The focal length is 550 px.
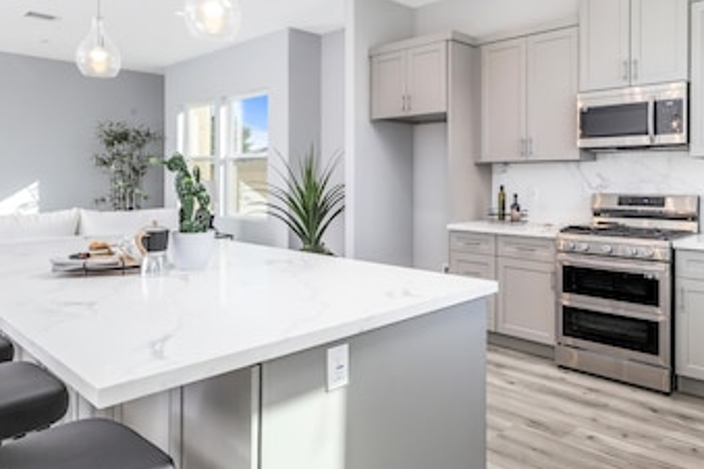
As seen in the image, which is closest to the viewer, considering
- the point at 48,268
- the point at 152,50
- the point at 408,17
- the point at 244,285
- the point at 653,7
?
the point at 244,285

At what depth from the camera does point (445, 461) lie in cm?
188

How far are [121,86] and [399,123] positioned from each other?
5.29m

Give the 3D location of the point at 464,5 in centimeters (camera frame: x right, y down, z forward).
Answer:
(101, -205, 459)

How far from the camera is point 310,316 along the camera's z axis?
151 centimetres

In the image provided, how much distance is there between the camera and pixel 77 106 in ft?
27.1

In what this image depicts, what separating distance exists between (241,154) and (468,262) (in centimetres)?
389

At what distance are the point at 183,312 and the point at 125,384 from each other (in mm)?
518

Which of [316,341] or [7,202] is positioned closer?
[316,341]

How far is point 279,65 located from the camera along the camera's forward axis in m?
6.20

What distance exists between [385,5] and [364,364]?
408 centimetres

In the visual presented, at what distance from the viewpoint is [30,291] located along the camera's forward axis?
206cm

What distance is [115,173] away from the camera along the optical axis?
333 inches

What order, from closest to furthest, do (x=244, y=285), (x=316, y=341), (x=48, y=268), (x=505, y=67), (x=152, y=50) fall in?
(x=316, y=341)
(x=244, y=285)
(x=48, y=268)
(x=505, y=67)
(x=152, y=50)

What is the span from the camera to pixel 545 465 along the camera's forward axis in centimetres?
243

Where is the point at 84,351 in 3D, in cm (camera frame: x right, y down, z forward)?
(-55, 24, 131)

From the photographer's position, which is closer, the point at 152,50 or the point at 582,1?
the point at 582,1

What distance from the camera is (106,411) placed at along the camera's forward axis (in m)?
2.13

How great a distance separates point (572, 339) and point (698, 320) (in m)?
0.80

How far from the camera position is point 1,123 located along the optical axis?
25.5ft

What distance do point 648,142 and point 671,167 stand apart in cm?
38

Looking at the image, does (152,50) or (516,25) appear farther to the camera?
(152,50)

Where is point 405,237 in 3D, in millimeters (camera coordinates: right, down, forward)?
(551, 11, 5176)
